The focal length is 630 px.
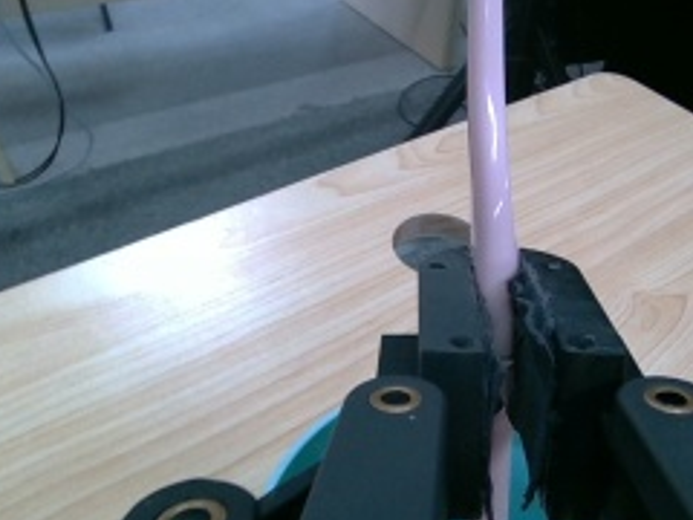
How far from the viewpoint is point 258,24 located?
1.997 metres

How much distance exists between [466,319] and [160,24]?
81.90 inches

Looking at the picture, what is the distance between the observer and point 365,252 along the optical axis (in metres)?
0.331

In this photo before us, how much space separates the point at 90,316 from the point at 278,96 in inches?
57.72

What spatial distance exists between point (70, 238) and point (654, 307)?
1.196m

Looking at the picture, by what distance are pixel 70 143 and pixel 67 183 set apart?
5.87 inches

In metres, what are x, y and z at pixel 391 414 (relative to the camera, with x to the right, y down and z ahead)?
(0.005, 0.017, 0.069)

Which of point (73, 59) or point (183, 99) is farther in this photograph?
point (73, 59)

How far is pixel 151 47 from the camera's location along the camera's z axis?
1.862m

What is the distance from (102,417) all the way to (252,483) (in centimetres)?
6.8

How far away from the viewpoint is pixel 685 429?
6.2 cm

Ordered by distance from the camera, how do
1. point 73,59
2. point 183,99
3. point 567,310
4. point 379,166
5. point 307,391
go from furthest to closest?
point 73,59
point 183,99
point 379,166
point 307,391
point 567,310

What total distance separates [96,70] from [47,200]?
536mm

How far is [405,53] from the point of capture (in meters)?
1.910

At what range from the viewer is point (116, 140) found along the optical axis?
59.93 inches

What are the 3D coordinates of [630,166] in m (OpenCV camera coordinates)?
(0.188, -0.062, 0.396)

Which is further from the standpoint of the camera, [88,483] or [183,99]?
[183,99]

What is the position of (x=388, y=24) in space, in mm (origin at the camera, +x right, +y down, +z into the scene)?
(139, -733, 1999)

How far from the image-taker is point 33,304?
30.1 cm

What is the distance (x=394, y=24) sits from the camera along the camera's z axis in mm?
1970

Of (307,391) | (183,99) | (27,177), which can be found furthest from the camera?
(183,99)

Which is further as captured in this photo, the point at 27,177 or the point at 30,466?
the point at 27,177

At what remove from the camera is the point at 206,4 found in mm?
2091
